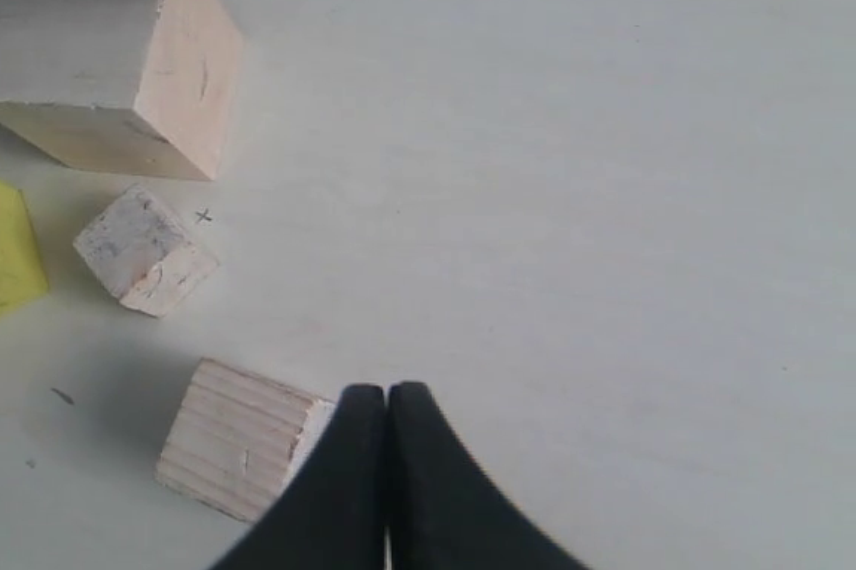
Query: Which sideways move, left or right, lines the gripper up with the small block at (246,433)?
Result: left
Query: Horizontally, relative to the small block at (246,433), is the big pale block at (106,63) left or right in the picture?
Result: left
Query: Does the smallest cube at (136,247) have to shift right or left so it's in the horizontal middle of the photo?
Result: right
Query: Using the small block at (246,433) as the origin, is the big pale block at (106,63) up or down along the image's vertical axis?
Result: up
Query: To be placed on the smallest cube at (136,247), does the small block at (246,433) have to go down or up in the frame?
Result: up
